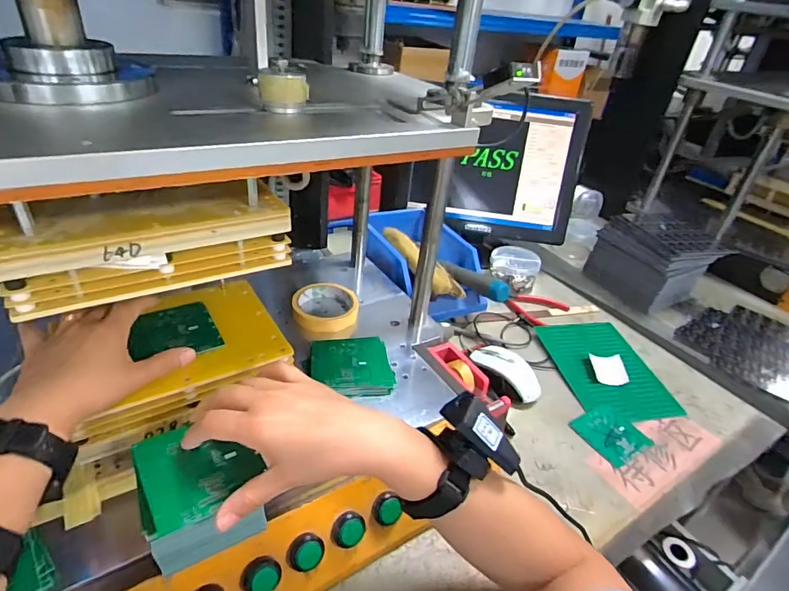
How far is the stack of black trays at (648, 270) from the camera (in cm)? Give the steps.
Edge pixels: (598, 231), (690, 296)
Actual size ≈ 25.2 cm
Apparent size = √((690 − 598)² + (296 − 231)²) = 113 px
Focal length ≈ 460 px
Distance from the camera = focal length × actual size ÷ apparent size = 460 × 25.2 ÷ 113 = 102.6 cm
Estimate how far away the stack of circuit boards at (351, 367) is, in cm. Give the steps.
Edge pixels: (308, 372), (394, 372)
Actual size ≈ 10.6 cm
Apparent size = 394 − 308 = 86 px
Distance from the camera = focal length × actual size ÷ apparent size = 460 × 10.6 ÷ 86 = 56.7 cm
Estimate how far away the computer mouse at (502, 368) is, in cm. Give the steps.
Edge pixels: (475, 349), (536, 401)
Actual size ≈ 11.9 cm
Apparent size = √((536 − 475)² + (401 − 349)²) = 80 px
Distance from the camera = focal length × actual size ÷ apparent size = 460 × 11.9 ÷ 80 = 68.4 cm
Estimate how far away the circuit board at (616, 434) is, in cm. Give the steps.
Edge pixels: (584, 412), (635, 456)
Actual size ≈ 9.2 cm
Apparent size = √((635 − 584)² + (456 − 412)²) = 67 px
Distance from the camera = focal length × actual size ÷ apparent size = 460 × 9.2 ÷ 67 = 63.2 cm
